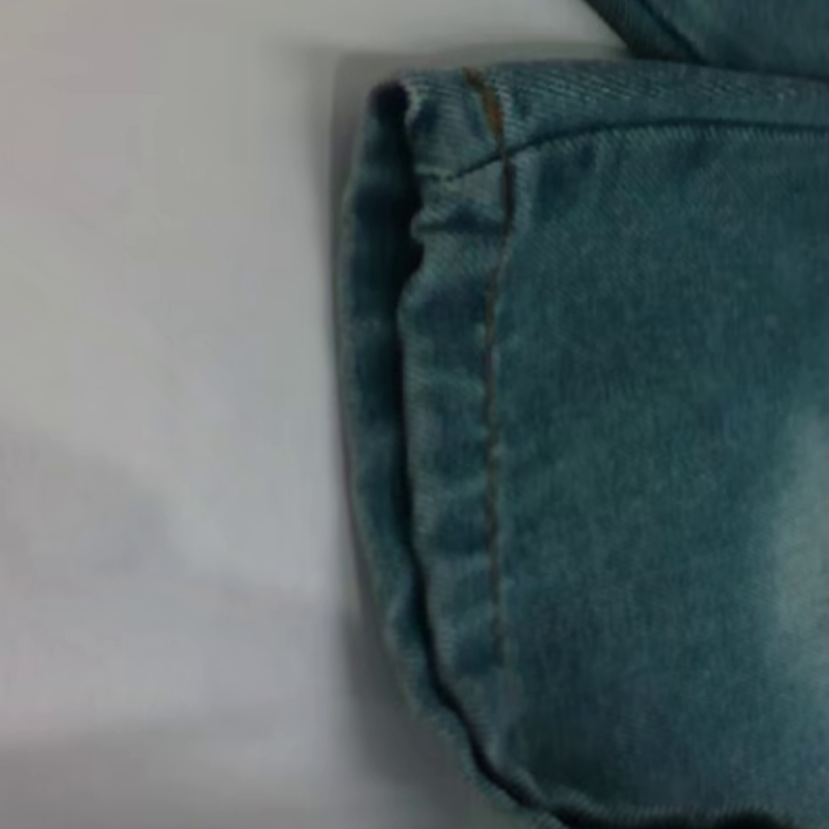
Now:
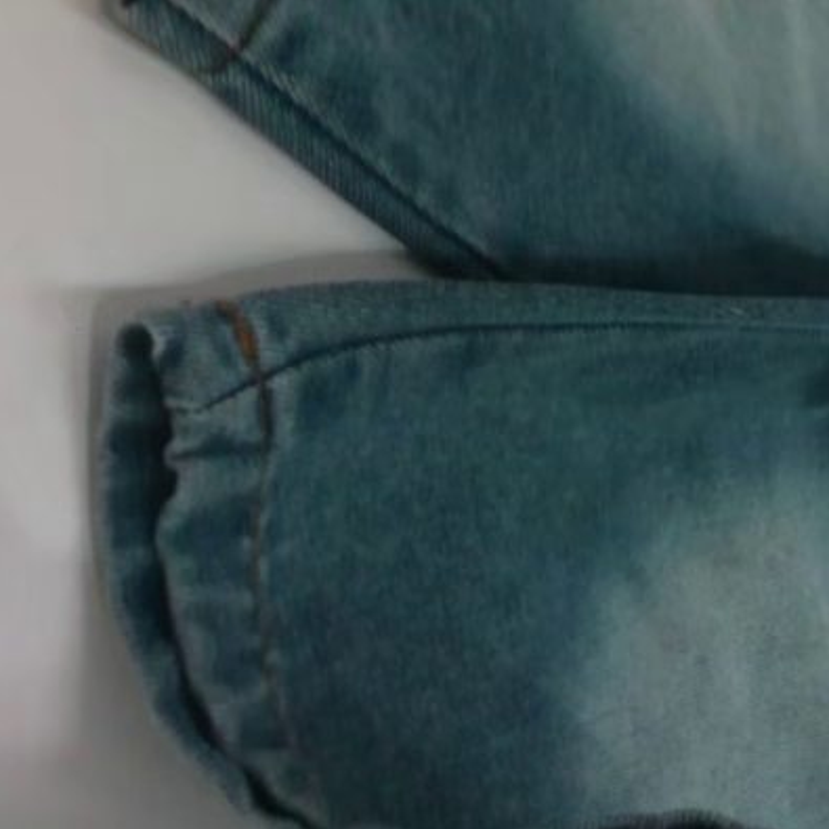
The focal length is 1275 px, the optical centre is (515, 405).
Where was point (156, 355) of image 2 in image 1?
[410, 117]
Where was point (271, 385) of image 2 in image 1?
[514, 162]
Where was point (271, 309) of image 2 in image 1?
[516, 82]
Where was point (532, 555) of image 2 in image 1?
[735, 378]
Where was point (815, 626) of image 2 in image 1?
out of view
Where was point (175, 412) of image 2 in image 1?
[426, 179]
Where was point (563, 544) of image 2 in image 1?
[764, 371]
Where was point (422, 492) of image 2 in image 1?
[636, 300]
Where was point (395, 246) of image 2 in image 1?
[612, 40]
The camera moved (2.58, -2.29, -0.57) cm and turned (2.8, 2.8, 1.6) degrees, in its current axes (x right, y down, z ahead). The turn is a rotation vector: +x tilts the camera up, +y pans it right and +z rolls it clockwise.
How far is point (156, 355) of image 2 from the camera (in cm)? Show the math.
Match in image 1: (410, 117)
Lens distortion: small
With the camera's turn undone = (410, 117) rotated by (-2.8, -2.8, -1.6) degrees = (341, 184)
Disparity in x = 341 - 156 = 185 px
Pixels from centre = 341 - 515 = -174 px
Depth = (focal length * move right - pixels from centre * move ahead) / disparity = (1275 * 2.58 - (-174) * (-0.57)) / 185 = (3289.5 - 99.18) / 185 = 3190.32 / 185 = 17.2 cm
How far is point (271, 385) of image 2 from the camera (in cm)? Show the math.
Match in image 1: (514, 162)
Lens distortion: small
With the camera's turn undone = (514, 162) rotated by (-2.8, -2.8, -1.6) degrees = (446, 227)
Disparity in x = 446 - 271 = 175 px
Pixels from centre = 446 - 515 = -69 px
Depth = (focal length * move right - pixels from centre * move ahead) / disparity = (1275 * 2.58 - (-69) * (-0.57)) / 175 = (3289.5 - 39.33) / 175 = 3250.17 / 175 = 18.6 cm
